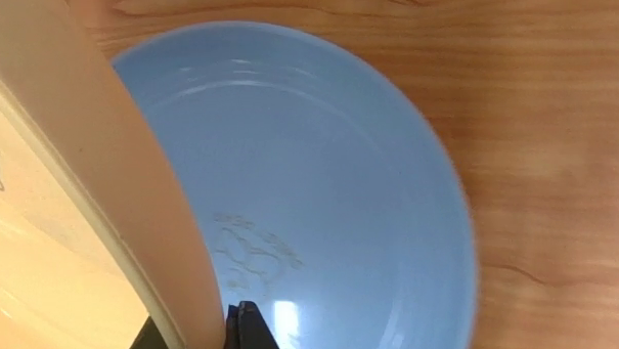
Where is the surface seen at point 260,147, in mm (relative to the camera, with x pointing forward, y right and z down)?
(274, -21, -11)

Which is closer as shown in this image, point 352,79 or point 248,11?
point 352,79

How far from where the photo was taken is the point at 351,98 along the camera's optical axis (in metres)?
0.250

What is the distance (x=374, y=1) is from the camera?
277 mm

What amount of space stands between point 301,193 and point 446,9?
90 millimetres

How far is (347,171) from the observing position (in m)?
0.262

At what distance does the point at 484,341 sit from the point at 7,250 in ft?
0.611

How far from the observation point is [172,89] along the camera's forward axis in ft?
0.905

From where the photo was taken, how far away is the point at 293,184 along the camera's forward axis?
0.890 feet

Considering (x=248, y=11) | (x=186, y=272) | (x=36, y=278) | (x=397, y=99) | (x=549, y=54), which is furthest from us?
(x=248, y=11)

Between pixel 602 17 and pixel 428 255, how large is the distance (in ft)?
0.338

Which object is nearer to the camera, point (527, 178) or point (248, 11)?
point (527, 178)

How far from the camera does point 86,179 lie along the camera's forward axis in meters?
0.084

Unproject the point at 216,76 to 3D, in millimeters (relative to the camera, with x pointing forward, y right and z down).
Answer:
(270, -39, -40)

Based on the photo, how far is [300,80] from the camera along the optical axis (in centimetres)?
25.8

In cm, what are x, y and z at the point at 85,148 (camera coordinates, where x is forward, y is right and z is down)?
(8.6, -3.0, -0.3)

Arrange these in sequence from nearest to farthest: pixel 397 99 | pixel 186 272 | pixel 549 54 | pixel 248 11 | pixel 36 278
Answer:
pixel 186 272 < pixel 36 278 < pixel 397 99 < pixel 549 54 < pixel 248 11

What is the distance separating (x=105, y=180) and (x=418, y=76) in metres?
0.202

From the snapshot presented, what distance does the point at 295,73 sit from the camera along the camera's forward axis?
0.258 meters

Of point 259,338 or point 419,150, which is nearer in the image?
point 259,338

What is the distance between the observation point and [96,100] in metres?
0.090

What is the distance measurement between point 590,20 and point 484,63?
0.122 ft

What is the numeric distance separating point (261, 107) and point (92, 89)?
0.181 m
